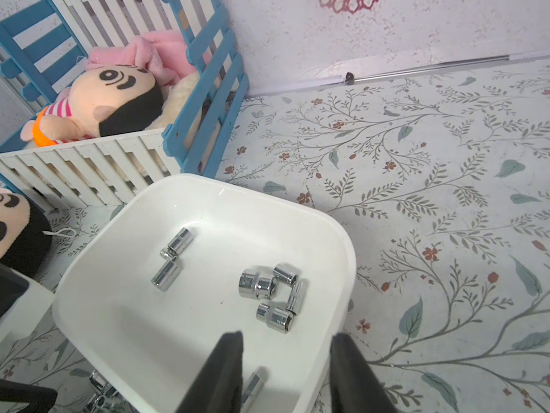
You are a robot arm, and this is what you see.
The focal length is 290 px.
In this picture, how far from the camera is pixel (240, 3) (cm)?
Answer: 47.9 centimetres
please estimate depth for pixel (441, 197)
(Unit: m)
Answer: 0.297 metres
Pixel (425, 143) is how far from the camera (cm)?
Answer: 34.8 centimetres
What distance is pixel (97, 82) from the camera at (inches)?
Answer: 14.5 inches
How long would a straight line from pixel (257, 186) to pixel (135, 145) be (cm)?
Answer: 15.1 centimetres
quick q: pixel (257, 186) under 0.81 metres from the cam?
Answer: yes
